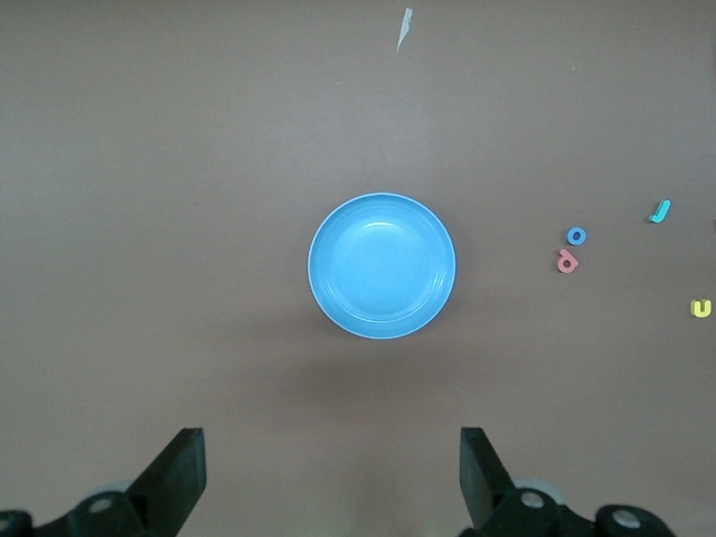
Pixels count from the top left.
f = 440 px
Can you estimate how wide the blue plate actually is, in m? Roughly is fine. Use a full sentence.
Measured across, the blue plate comes to 0.20 metres.

